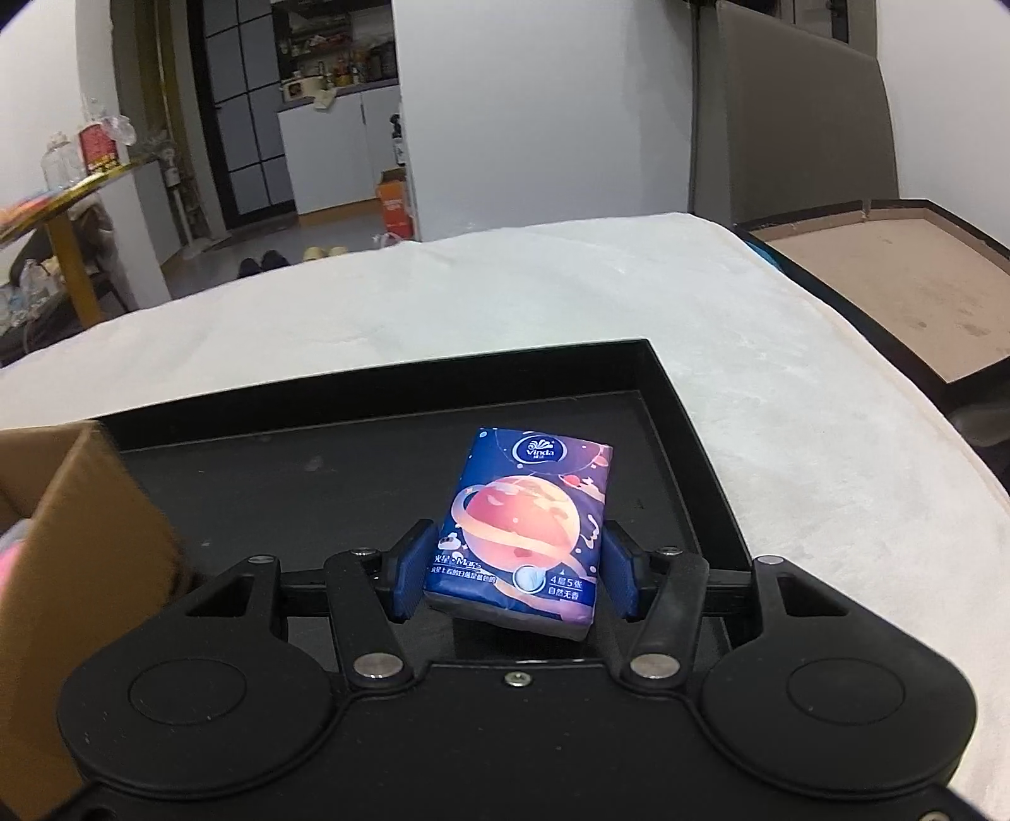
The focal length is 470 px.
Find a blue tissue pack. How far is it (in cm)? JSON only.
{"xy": [517, 557], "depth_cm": 11.9}
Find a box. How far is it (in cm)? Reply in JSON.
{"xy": [868, 266], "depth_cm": 37.1}
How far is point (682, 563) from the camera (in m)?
0.095
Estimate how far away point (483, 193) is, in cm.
122.2
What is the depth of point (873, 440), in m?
0.195
